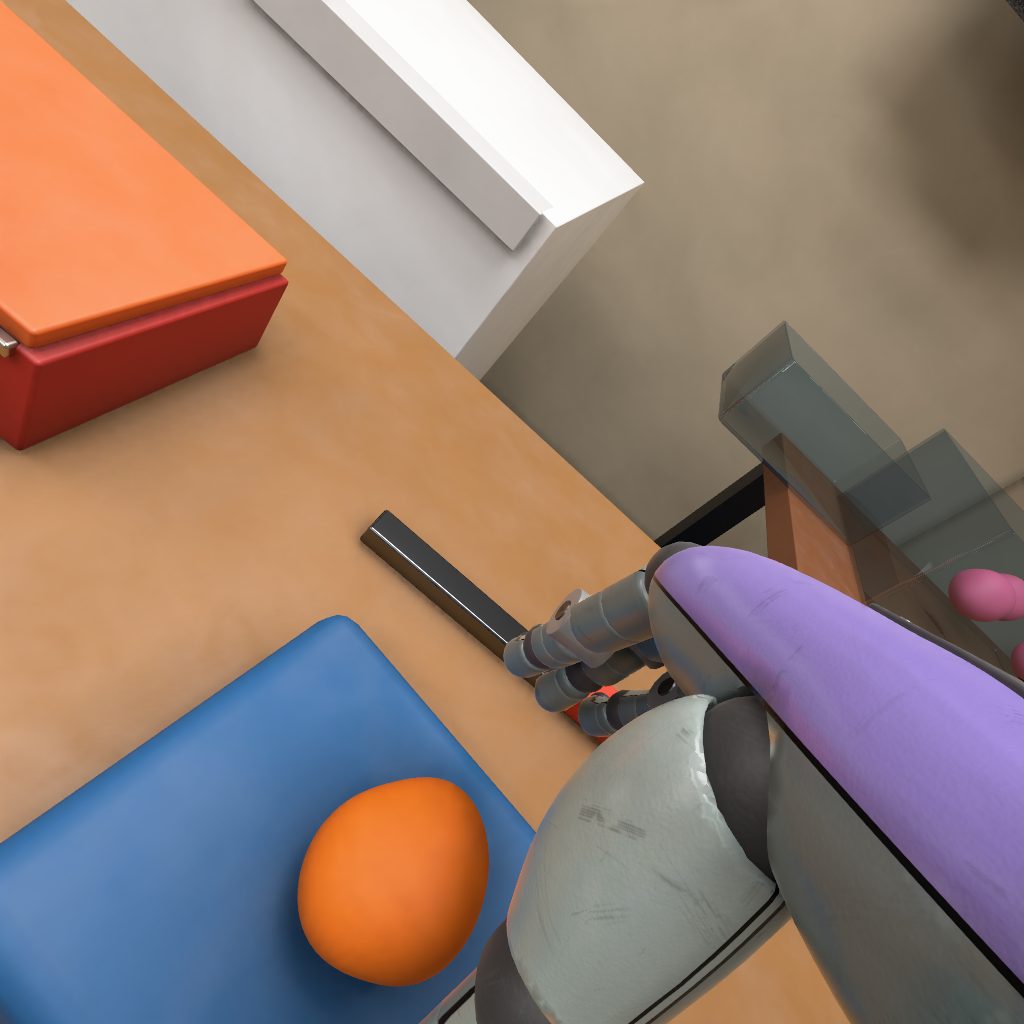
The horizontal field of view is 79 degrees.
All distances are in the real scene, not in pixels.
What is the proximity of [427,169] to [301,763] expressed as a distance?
629 millimetres

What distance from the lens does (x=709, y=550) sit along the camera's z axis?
0.387 ft

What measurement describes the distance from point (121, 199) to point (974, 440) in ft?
6.72

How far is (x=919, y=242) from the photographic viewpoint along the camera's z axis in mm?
1526

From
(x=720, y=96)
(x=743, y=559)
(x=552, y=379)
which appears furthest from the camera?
(x=552, y=379)

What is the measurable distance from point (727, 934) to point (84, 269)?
0.32 meters

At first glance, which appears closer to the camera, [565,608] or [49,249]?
[565,608]

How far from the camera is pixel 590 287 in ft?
5.98

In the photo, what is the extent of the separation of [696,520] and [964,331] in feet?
3.07

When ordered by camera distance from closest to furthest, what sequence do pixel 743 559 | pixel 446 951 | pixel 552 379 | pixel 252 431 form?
pixel 743 559 → pixel 446 951 → pixel 252 431 → pixel 552 379

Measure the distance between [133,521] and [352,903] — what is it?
0.20 metres

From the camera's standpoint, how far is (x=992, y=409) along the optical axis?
5.449 feet

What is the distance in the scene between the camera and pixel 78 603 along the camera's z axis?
0.24 metres

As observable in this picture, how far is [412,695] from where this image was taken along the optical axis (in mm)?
257

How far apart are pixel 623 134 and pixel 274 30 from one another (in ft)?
3.96

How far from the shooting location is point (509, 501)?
1.532 ft

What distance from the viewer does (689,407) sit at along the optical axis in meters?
1.91

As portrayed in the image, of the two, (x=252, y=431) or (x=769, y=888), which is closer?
(x=769, y=888)

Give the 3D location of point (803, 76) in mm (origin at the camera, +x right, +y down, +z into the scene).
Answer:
(682, -1018, 1435)

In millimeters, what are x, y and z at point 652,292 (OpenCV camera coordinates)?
(407, -636, 1777)

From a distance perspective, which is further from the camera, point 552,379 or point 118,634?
point 552,379

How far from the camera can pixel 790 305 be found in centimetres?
168.4

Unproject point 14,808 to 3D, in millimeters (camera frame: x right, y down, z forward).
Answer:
(-161, 96, 199)
